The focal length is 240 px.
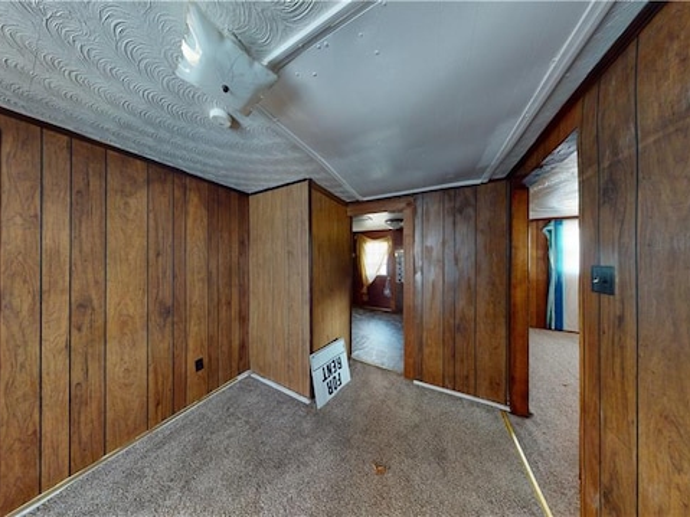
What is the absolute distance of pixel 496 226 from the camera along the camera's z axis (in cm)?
234

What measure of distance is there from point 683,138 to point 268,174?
2.09 metres

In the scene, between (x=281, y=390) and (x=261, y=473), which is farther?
(x=281, y=390)

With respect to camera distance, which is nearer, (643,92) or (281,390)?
(643,92)

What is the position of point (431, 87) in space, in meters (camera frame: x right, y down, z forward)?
(0.34, -0.74, 1.10)

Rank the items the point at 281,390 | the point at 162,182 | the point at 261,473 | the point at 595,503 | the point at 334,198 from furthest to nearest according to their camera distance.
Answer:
the point at 334,198 → the point at 281,390 → the point at 162,182 → the point at 261,473 → the point at 595,503

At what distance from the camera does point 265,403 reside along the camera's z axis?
2060 mm

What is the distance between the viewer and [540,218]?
4.68 meters

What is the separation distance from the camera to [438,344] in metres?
2.53

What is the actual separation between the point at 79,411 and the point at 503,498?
2494 mm

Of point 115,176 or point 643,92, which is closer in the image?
point 643,92

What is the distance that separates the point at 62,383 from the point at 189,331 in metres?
0.80

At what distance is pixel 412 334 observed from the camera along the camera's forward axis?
2.65 m

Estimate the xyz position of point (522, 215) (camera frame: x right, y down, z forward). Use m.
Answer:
(1.42, -0.36, 2.26)

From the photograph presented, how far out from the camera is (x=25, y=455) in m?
1.07

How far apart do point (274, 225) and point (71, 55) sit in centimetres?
169

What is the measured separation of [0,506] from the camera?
39.2 inches

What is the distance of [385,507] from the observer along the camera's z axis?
4.28 feet

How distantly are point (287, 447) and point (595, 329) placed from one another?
181cm

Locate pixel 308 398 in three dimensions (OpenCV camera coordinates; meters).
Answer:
(-0.38, 1.25, 2.15)

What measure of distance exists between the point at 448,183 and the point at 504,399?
6.40 ft

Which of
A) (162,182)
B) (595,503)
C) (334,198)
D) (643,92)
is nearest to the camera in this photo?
(643,92)

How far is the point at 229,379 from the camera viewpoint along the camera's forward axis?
7.60 feet
